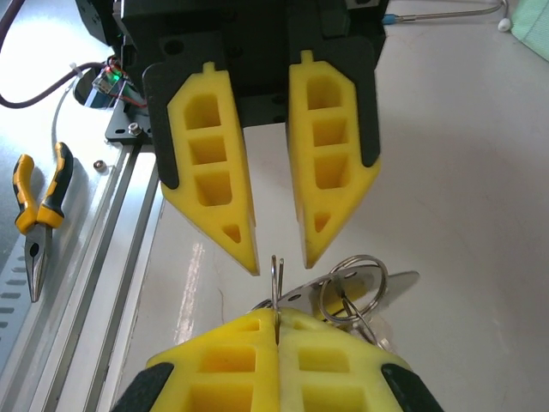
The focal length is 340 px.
**Which one's nearer, point (x=147, y=313) or point (x=234, y=13)?**
point (x=234, y=13)

**Quick one: depth of point (x=503, y=337)? I need it in inches. Digits only.**
9

**Depth to point (x=319, y=72), please. I need it in inches. Digits only.**
4

